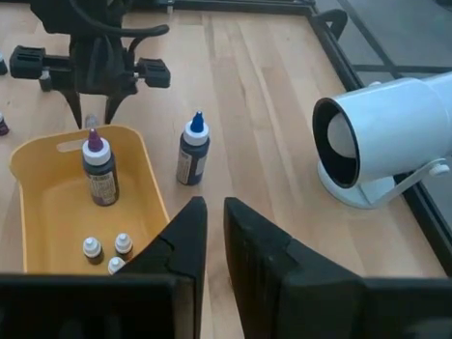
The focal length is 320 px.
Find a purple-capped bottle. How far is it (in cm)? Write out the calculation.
Position in the image: (101, 172)
Opposite edges: (84, 169), (115, 164)
Span in the image = √((115 - 84)² + (169 - 164)²) = 31 px
Physical span ≈ 3.3 cm
Distance = focal length · physical span / span in the image = 320 · 3.3 / 31 = 34.1 cm
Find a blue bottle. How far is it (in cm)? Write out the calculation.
Position in the image: (193, 149)
Opposite edges: (180, 146), (207, 149)
Span in the image = √((207 - 180)² + (149 - 146)²) = 27 px
Physical span ≈ 3.2 cm
Distance = focal length · physical span / span in the image = 320 · 3.2 / 27 = 37.9 cm
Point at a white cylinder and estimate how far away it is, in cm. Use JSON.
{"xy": [409, 127], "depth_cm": 31.2}
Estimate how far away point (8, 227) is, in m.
0.365
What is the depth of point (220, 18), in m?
0.677
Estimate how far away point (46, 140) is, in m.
0.347
